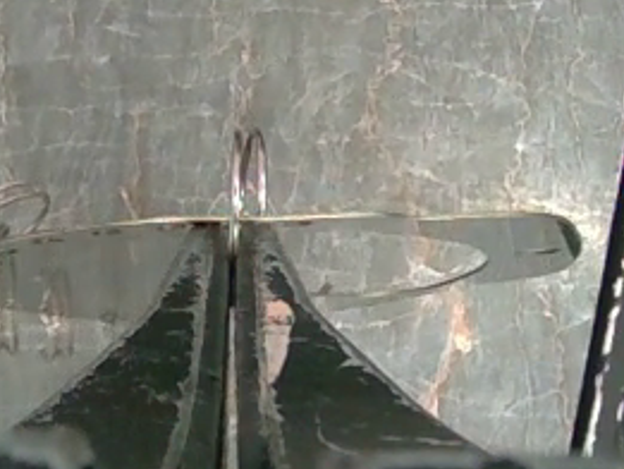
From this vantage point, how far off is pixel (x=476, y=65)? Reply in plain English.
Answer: That's 38.0 cm.
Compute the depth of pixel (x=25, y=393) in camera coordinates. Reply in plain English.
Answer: I'd estimate 35.0 cm.
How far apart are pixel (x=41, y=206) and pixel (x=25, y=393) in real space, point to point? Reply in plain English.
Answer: They're about 6.3 cm apart.
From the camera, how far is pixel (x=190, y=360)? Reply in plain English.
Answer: Around 9.8 cm.
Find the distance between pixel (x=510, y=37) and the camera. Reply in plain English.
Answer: About 38.2 cm.
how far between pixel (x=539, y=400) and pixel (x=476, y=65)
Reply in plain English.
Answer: Looks like 12.0 cm.
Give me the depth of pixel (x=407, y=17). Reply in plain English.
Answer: 38.0 cm, roughly.
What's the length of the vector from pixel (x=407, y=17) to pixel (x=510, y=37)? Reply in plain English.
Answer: roughly 3.9 cm
